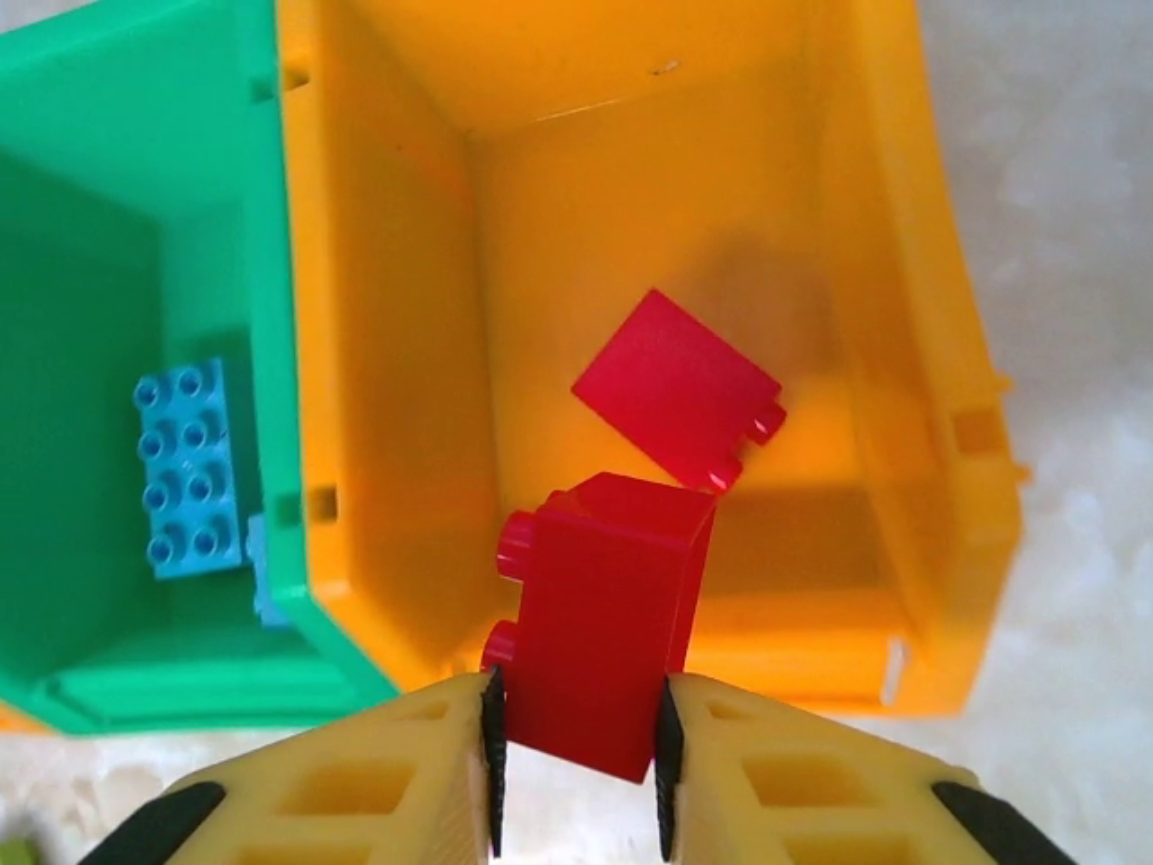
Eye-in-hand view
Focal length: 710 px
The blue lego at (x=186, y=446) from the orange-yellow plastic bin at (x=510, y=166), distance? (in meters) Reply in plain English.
0.128 m

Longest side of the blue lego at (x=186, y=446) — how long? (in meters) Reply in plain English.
Somewhere around 0.062 m.

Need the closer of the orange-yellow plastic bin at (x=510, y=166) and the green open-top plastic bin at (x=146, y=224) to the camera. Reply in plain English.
The nearer one is the orange-yellow plastic bin.

